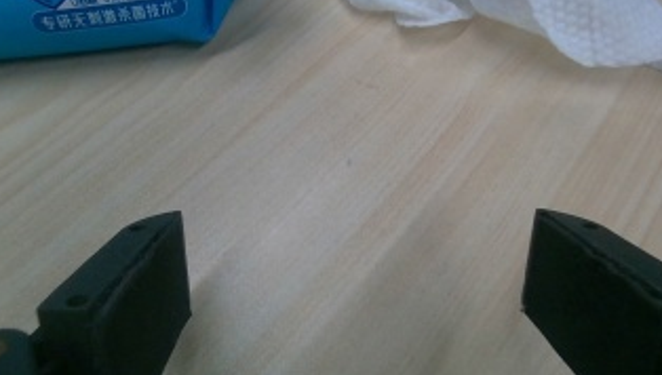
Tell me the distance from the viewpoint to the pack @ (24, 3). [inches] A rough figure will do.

~5in.

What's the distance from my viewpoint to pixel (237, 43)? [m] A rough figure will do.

~0.16m.

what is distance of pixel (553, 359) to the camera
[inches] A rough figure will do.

~5in.

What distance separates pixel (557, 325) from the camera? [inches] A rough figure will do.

~3in.

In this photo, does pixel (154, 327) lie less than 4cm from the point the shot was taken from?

No.

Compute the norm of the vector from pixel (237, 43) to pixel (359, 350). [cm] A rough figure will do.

~11cm.

